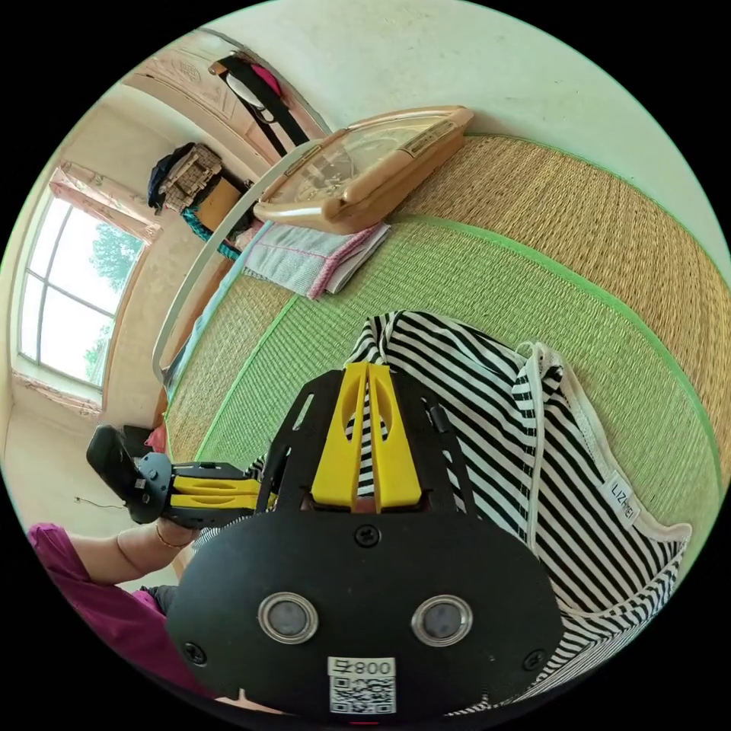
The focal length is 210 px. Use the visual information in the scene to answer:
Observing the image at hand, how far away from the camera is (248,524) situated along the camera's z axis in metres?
0.04

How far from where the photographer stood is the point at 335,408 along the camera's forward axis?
8.9 centimetres

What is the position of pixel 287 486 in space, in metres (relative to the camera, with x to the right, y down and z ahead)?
(-0.025, 0.037, 0.060)

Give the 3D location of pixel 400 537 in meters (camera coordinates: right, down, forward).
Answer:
(0.009, 0.042, 0.044)

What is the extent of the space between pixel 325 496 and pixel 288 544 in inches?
0.80

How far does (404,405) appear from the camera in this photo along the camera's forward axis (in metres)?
0.09

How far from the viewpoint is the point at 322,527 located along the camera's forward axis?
4.6cm

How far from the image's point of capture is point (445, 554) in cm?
3.9

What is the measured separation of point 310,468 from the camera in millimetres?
66

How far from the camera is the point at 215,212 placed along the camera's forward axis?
1.30 meters

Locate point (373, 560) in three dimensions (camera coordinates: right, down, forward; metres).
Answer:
(0.002, 0.045, 0.039)

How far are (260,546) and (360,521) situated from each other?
0.091 feet

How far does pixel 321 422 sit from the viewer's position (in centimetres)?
8.3

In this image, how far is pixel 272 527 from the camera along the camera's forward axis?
44 mm
